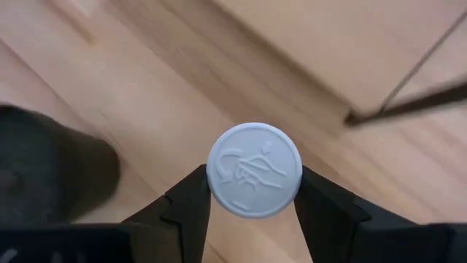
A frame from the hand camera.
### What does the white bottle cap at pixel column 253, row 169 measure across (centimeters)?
The true width of the white bottle cap at pixel column 253, row 169 is 3.8 centimeters.

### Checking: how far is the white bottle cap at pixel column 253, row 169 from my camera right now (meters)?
The white bottle cap at pixel column 253, row 169 appears at a camera distance of 0.094 meters.

